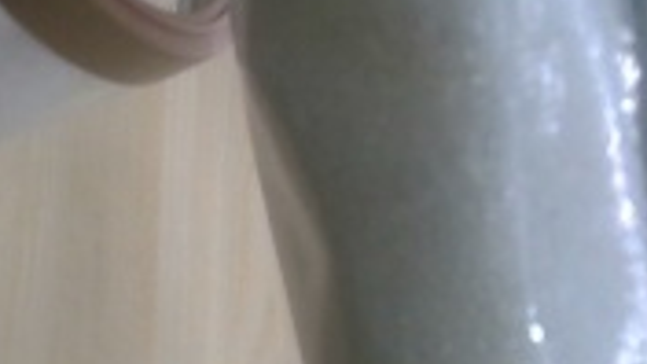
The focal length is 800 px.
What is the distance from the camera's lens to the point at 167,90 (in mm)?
324

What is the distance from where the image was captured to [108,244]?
0.270m

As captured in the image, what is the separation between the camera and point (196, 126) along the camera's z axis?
0.336 m

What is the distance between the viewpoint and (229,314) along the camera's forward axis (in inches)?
12.62

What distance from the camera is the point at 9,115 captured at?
18.6 cm

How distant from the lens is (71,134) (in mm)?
271

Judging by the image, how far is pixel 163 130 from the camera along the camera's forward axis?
1.034 feet
